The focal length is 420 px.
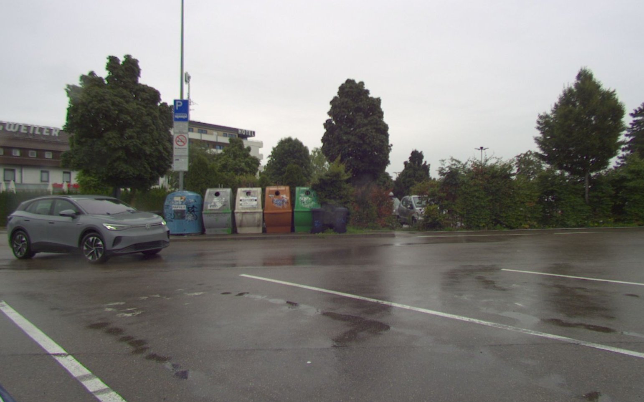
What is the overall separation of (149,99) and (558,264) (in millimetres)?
18795

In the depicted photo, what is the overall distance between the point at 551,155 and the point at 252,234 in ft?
43.1

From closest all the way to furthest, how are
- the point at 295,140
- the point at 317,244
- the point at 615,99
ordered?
the point at 317,244 → the point at 615,99 → the point at 295,140

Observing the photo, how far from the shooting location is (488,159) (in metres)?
17.9

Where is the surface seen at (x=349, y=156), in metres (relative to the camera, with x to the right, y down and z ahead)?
(1.28, -2.01, 19.33)

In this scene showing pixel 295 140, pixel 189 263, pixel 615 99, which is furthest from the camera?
pixel 295 140

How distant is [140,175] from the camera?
17769mm

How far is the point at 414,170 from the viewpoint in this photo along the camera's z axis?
56.3 metres

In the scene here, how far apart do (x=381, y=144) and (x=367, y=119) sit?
6.79 feet

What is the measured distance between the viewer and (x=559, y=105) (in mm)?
18387

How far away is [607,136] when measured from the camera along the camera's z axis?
16750mm

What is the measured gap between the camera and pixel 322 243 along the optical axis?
13.2 meters

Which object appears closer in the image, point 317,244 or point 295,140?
point 317,244

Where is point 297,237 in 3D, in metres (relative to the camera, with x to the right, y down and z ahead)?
(-0.85, 1.23, 14.40)

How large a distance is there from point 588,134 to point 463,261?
7.26 metres

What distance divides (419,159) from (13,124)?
54753 mm

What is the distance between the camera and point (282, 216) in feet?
50.3

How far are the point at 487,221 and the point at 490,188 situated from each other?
51.6 inches

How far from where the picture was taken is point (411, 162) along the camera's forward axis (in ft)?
187

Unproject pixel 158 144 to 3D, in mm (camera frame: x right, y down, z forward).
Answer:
(-7465, -2526, 19127)

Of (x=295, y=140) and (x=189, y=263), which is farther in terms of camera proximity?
(x=295, y=140)

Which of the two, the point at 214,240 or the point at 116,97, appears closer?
the point at 214,240

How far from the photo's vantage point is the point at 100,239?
31.7 ft
